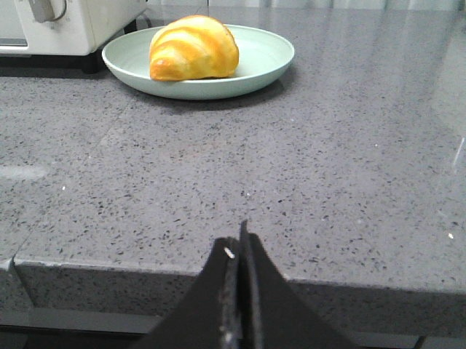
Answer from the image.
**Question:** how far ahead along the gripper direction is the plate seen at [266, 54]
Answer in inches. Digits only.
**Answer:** 13

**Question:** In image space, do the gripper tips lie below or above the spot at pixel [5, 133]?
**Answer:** Below.

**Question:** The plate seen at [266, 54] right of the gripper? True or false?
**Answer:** True.

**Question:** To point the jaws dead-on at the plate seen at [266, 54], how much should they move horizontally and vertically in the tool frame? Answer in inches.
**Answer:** right 1, then up 2

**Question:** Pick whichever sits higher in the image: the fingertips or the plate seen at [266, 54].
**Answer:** The plate seen at [266, 54].

